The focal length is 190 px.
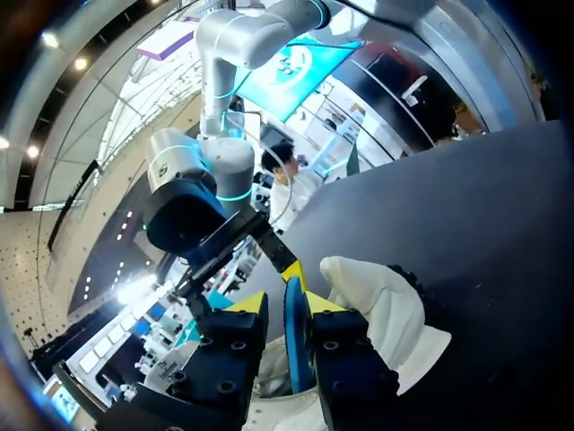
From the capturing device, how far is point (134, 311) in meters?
4.246

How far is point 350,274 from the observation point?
4.21 inches

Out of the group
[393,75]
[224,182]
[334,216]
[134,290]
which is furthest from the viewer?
[134,290]

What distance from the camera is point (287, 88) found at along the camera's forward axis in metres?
1.140

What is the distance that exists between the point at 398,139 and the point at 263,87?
134.9 centimetres

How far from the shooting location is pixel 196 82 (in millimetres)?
3880

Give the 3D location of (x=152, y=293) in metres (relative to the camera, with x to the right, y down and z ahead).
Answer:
(-4.509, 2.491, 4.959)

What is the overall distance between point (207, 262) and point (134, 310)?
277.46 inches

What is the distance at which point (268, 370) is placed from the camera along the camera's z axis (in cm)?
13.1

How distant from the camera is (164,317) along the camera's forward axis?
4332 millimetres

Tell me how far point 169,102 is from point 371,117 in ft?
17.767

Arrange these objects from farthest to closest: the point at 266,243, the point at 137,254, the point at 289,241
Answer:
the point at 137,254
the point at 289,241
the point at 266,243

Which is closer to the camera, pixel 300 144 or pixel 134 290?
pixel 300 144

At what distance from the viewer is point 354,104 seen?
226.5 centimetres

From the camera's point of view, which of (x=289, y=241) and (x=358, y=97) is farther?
(x=358, y=97)

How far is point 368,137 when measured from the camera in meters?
1.661

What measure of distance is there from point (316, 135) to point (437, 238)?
4013 millimetres

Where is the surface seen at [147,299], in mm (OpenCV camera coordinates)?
(-4645, 2678, 4737)

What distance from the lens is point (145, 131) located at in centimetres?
416.7

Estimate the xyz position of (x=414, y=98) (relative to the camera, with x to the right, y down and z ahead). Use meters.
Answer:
(1.228, -1.153, 1.205)

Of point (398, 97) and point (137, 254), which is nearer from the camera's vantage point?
point (398, 97)

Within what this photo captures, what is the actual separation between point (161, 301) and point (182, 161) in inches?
257.77

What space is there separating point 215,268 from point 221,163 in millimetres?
185
